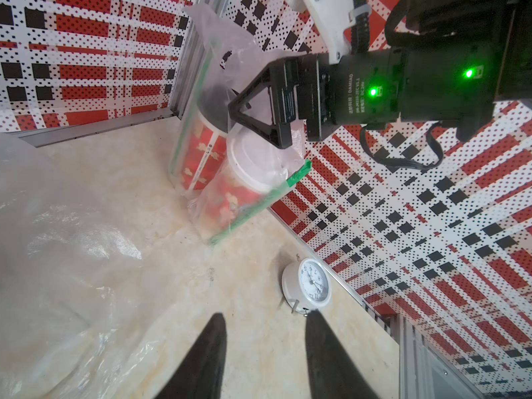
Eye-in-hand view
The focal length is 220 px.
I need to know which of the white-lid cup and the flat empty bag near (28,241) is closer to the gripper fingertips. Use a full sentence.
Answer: Given the white-lid cup and the flat empty bag, the closer one to the gripper is the white-lid cup.
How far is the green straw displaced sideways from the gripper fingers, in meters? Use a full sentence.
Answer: The lateral move that lines the hand up with the green straw is 0.006 m to the left.
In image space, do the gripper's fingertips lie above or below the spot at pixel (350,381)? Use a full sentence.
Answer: In the image, the gripper's fingertips are above the spot at pixel (350,381).
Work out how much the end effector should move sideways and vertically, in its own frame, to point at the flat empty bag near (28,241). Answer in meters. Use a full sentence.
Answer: To line the gripper up with the flat empty bag near (28,241) in its own frame, it should move 0.275 m to the left and 0.073 m down.
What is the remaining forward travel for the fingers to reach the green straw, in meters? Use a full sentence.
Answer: Along the tool axis, the green straw sits beyond the tool tip by 0.205 m.
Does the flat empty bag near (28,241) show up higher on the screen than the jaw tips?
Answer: Yes.
